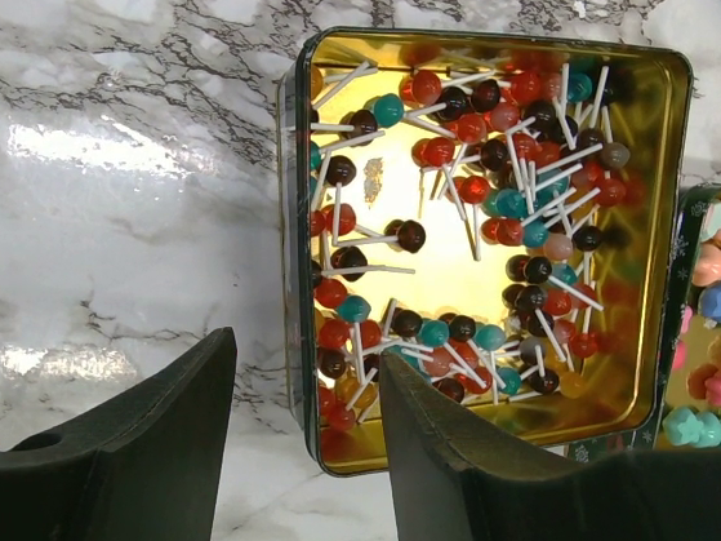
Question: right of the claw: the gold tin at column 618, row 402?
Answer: yes

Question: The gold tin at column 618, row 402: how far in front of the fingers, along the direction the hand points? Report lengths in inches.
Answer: 1.7

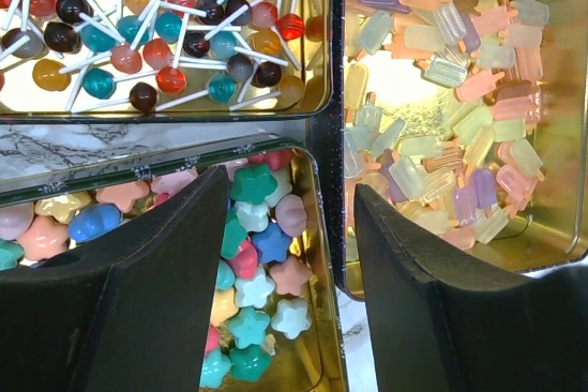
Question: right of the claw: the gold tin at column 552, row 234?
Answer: yes

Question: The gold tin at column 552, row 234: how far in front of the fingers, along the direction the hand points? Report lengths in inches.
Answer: 2.1

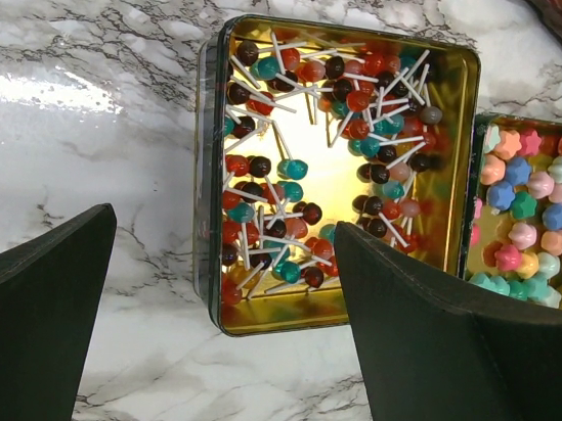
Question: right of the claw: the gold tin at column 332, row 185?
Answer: yes

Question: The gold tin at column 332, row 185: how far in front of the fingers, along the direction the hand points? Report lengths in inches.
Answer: 3.9

